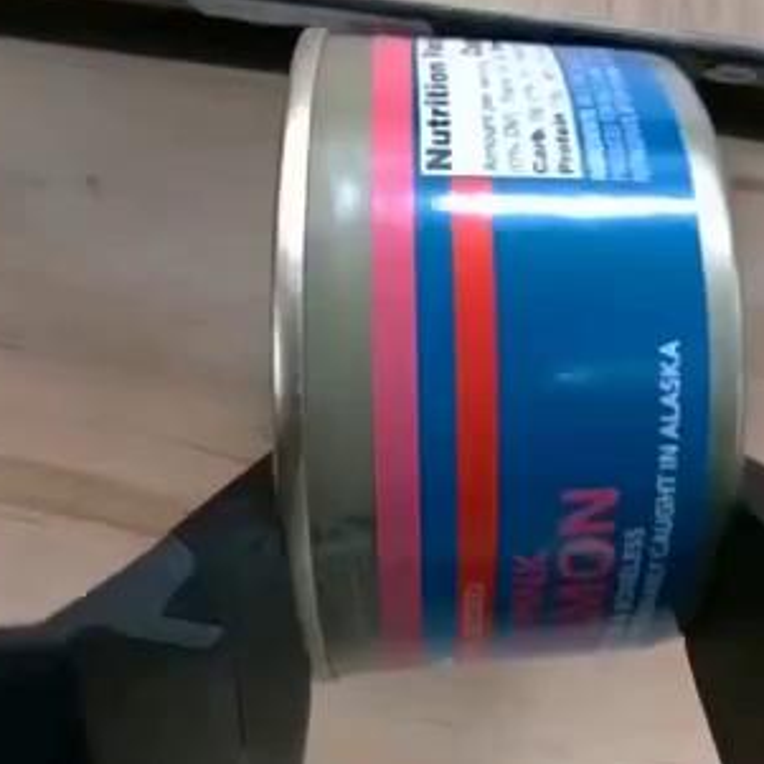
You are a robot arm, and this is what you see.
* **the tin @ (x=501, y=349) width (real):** 0.043 m
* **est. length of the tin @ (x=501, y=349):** 0.065 m
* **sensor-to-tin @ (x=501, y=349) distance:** 0.075 m
